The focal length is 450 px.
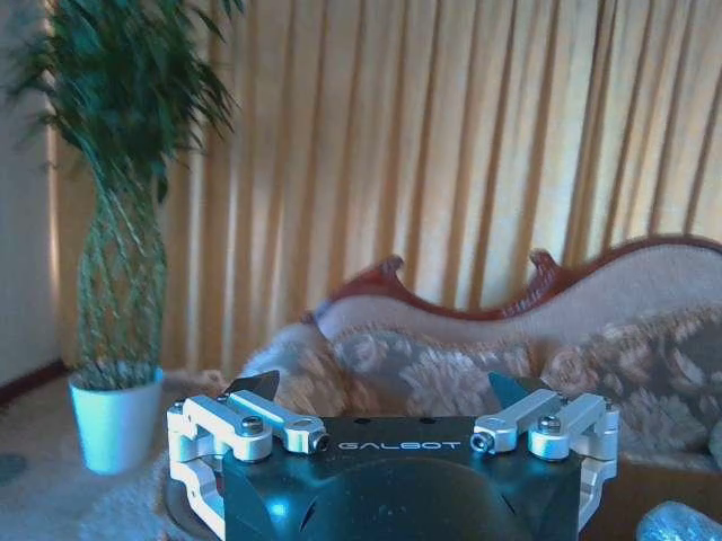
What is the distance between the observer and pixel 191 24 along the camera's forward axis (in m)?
1.764

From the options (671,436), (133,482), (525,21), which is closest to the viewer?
(671,436)

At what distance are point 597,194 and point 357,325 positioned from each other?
1410 mm

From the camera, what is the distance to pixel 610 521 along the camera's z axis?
0.448 m

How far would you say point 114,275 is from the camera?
164.5cm

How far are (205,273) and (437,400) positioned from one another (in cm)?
144.5

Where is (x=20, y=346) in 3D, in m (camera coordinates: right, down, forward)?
(-1.711, 0.355, 2.196)

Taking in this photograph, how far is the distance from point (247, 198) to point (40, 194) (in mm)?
1035

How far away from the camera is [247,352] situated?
239.3 centimetres

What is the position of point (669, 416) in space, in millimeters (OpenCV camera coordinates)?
(961, 444, 1390)

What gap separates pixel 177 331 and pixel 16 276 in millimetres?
784

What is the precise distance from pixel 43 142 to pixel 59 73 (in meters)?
0.968

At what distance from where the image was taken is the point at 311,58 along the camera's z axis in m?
2.139

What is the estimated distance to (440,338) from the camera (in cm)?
160.2

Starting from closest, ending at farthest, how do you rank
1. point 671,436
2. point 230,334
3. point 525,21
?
point 671,436, point 525,21, point 230,334

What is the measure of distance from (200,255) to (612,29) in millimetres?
2266

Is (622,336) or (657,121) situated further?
(657,121)

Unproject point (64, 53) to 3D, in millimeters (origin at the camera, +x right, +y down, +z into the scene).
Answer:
(-950, -706, 1401)

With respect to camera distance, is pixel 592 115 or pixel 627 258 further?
pixel 592 115

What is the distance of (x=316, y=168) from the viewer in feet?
7.294

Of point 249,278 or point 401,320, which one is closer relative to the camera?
point 401,320

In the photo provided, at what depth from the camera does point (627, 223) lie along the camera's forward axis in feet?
7.216

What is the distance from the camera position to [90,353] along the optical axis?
1.677m
